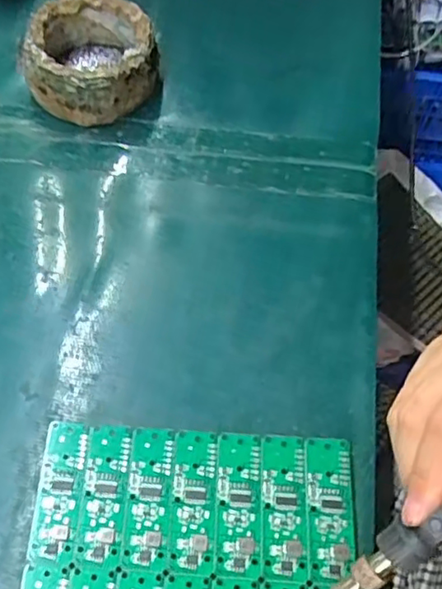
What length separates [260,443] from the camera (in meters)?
0.293

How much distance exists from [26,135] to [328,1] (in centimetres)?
25.5

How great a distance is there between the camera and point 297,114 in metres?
0.428

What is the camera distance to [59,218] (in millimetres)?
370

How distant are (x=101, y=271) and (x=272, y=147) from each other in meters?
0.146

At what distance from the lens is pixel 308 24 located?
46.9 centimetres

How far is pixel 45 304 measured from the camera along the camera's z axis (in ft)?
1.124

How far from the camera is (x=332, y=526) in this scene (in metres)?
0.273

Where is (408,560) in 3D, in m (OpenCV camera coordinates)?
(0.072, 0.103, 0.225)

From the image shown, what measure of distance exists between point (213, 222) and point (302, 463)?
162 mm

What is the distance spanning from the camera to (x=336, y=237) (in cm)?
37.3

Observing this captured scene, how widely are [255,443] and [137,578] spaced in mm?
86

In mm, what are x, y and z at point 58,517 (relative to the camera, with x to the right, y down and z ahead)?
(-77, 105, 266)

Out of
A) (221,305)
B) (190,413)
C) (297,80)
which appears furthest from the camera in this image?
(297,80)

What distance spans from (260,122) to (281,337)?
164mm

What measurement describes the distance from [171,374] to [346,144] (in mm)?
201

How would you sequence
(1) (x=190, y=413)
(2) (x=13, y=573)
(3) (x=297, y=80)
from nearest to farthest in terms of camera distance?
(2) (x=13, y=573) < (1) (x=190, y=413) < (3) (x=297, y=80)

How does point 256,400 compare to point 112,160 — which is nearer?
point 256,400

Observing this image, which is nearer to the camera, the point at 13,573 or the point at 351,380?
the point at 13,573

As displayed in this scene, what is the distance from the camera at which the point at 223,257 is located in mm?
363

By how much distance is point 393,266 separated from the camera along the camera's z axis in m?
0.893

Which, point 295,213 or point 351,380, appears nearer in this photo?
point 351,380

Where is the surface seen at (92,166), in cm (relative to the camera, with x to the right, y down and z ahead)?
(-8.5, -8.3, 39.4)
